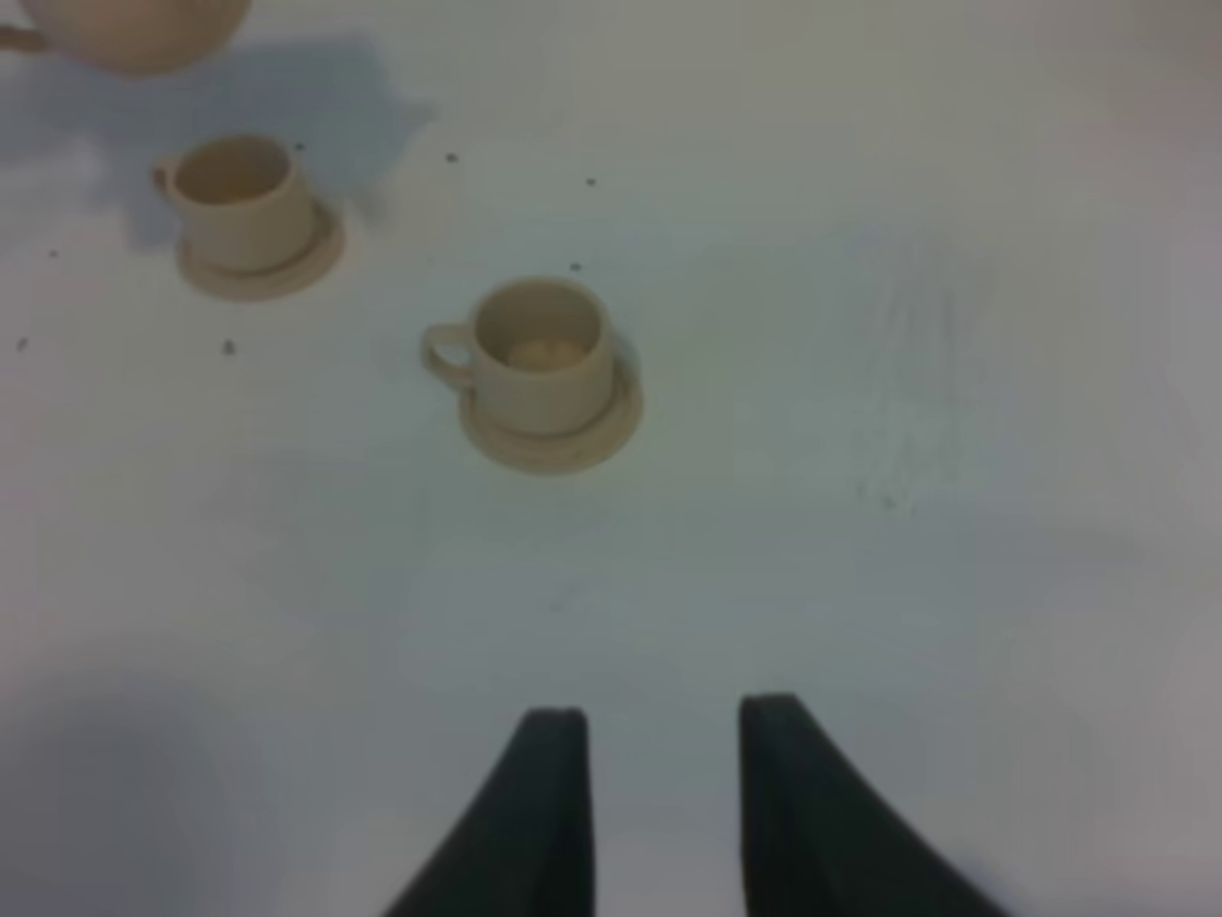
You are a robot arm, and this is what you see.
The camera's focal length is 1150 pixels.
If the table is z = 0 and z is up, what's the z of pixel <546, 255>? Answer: 0.0 inches
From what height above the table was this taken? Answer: 14.3 inches
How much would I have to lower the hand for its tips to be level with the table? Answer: 9.9 inches
